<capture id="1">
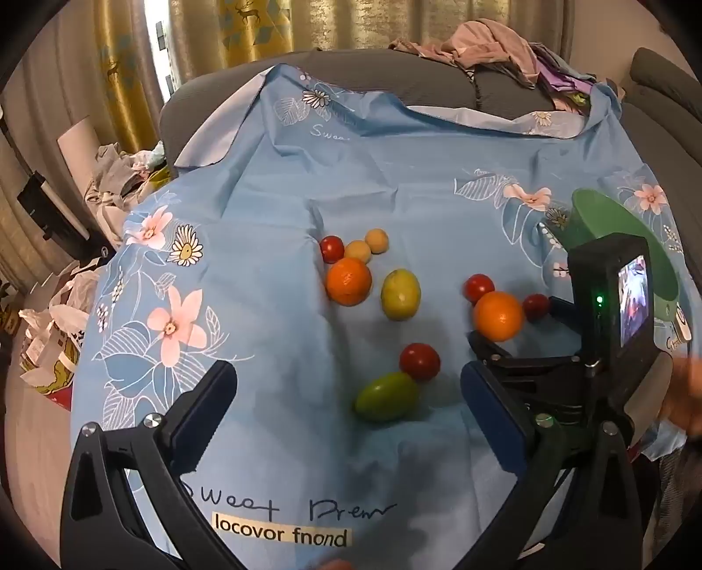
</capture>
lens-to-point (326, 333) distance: 7.7 inches.
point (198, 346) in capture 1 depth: 8.6 inches.
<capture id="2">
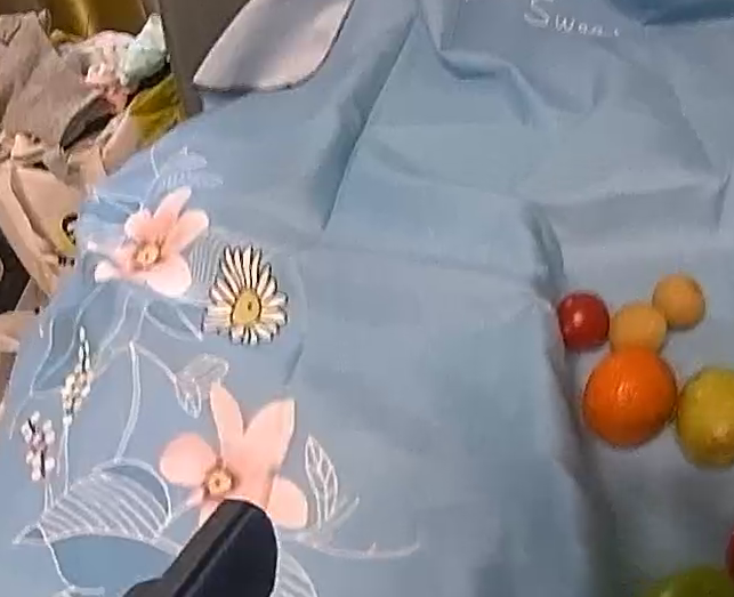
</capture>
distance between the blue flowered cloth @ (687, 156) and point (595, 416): 7.0 inches.
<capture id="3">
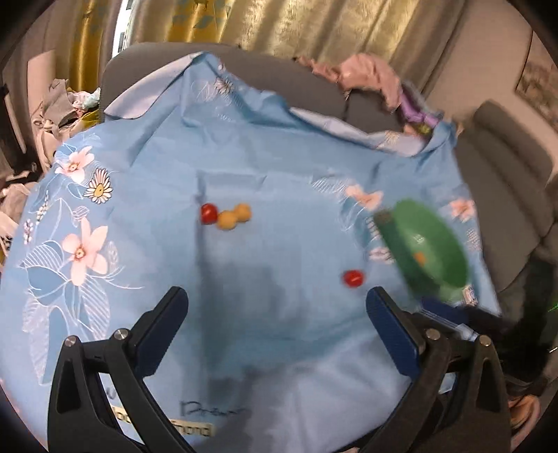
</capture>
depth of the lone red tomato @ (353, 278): 10.9 inches.
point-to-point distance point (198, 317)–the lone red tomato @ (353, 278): 8.0 inches.
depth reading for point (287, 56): 30.8 inches.
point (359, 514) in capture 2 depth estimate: 11.6 inches.
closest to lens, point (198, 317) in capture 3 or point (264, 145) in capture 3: Point (198, 317) in capture 3.
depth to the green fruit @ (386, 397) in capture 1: 6.7 inches.
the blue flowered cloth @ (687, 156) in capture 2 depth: 14.0 inches.
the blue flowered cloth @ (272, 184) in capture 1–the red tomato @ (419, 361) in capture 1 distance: 13.1 inches.
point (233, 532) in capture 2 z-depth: 4.1 inches.
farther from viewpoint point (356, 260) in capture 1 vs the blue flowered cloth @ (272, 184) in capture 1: The blue flowered cloth @ (272, 184) in capture 1.
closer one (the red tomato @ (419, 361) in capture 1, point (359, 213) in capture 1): The red tomato @ (419, 361) in capture 1.
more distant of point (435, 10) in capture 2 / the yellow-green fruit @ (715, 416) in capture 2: Point (435, 10) in capture 2.
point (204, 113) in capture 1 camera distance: 16.9 inches.
